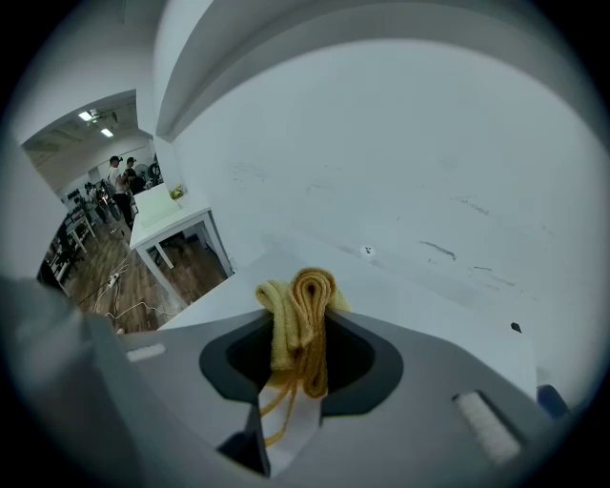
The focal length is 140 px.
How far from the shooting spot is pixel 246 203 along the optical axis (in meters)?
0.571

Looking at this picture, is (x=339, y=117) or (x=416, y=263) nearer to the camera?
(x=339, y=117)

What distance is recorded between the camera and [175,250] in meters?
1.712

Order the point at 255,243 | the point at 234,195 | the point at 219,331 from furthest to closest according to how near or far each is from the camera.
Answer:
the point at 255,243 → the point at 234,195 → the point at 219,331

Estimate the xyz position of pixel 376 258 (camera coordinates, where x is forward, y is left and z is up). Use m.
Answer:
(0.310, -0.168, -0.043)

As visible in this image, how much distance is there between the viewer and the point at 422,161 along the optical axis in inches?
6.90

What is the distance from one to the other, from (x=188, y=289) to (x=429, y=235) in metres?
1.865

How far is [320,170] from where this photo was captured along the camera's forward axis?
30.1 centimetres

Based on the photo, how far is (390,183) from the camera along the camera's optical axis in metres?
0.226

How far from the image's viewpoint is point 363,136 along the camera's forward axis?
0.705 ft

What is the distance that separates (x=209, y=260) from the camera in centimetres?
156.7

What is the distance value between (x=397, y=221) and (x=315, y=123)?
26.2 cm

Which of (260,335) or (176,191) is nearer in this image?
(260,335)

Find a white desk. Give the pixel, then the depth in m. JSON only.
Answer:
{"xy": [172, 214], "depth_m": 0.866}

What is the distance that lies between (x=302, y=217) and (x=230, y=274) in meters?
1.280

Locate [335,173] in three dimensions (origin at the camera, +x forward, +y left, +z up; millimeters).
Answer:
(284, -67, 140)

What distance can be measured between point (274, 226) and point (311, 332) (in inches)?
17.97

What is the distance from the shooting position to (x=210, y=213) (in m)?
0.978
